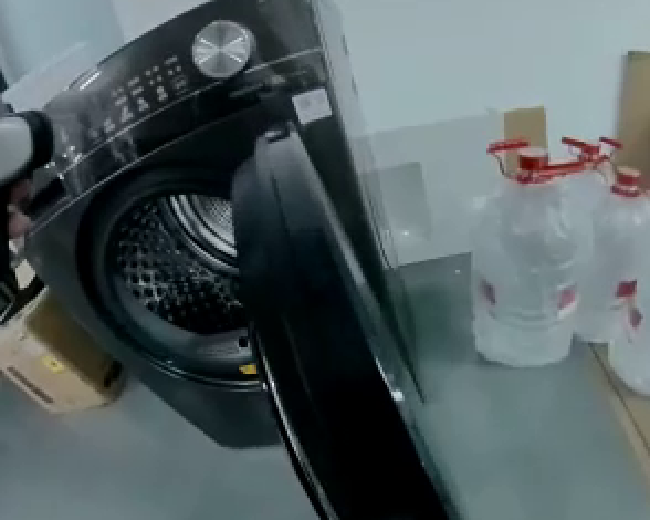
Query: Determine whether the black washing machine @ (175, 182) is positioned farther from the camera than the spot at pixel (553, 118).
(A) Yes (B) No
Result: B
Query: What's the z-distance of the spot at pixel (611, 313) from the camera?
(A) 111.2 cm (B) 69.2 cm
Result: B
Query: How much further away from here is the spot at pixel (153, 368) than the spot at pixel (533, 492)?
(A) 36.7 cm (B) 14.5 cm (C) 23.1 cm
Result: C
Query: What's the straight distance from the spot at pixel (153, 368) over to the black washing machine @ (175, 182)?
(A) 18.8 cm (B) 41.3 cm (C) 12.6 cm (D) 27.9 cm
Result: B
